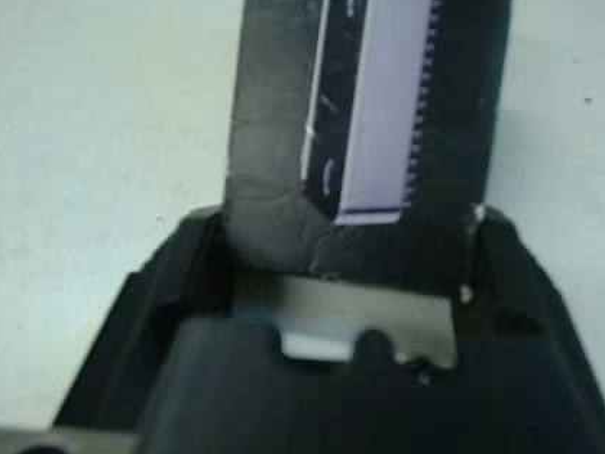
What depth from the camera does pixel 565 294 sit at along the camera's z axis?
0.114m

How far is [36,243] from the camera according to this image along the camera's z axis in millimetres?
120

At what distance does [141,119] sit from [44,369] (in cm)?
8.1

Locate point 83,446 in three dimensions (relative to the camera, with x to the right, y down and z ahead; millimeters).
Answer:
(-26, 26, 52)

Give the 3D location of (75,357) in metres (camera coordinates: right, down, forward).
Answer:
(-0.053, 0.031, 0.104)

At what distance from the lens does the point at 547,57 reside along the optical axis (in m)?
0.174

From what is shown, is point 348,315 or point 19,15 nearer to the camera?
point 348,315

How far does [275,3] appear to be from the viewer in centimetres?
9.6

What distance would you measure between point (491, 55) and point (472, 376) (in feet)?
0.231

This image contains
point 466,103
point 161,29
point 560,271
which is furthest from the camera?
point 161,29

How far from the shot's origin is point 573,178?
0.452ft

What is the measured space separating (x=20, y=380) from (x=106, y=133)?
77 mm

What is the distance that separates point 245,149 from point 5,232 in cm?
7.3

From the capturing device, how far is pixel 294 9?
95 mm

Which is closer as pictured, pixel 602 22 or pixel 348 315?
pixel 348 315

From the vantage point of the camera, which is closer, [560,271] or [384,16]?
[384,16]

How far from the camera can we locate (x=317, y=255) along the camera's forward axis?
95 mm

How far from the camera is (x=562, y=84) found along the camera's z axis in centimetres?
16.4

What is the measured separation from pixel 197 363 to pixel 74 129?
0.382 ft

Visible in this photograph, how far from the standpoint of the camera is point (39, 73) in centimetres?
15.7

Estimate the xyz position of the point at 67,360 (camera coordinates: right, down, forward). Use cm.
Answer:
(-5.4, 3.1, 10.3)

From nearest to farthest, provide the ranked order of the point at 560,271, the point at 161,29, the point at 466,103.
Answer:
the point at 466,103 → the point at 560,271 → the point at 161,29

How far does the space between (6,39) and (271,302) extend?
14.2cm
